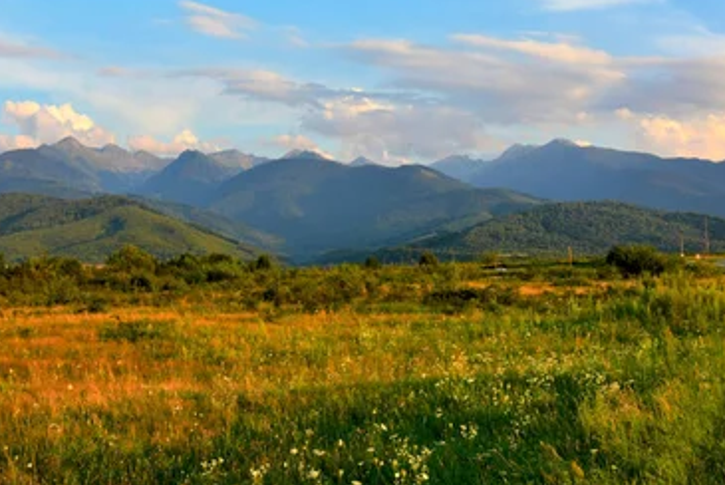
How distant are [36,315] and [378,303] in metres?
18.4

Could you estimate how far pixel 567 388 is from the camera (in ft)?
35.5

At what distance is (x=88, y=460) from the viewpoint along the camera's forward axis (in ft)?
29.5

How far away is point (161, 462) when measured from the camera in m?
8.66

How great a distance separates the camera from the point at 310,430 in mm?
9230

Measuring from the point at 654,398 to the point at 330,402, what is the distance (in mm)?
4995

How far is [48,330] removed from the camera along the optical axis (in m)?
26.7

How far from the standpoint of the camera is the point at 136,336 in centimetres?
2433

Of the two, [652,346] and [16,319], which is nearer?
[652,346]

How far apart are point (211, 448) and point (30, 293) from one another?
45467 millimetres

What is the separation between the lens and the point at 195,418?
35.9 ft

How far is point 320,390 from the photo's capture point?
12.5 m

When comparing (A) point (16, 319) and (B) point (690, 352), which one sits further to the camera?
(A) point (16, 319)

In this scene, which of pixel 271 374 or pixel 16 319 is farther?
pixel 16 319

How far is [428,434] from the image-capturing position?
9.01 m

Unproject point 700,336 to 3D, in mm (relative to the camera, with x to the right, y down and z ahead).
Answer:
(8400, 2320, 16830)

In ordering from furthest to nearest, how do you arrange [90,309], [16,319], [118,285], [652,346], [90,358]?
[118,285]
[90,309]
[16,319]
[90,358]
[652,346]

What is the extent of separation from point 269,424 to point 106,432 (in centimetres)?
244

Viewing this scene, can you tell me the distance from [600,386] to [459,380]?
2.62 metres

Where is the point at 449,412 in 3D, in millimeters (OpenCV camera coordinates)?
(1260, 2437, 9850)

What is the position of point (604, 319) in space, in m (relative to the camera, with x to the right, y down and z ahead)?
(8.40, 2.62, 23.37)

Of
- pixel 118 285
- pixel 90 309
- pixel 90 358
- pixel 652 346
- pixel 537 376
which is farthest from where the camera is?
pixel 118 285

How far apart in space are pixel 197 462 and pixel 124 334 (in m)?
17.4
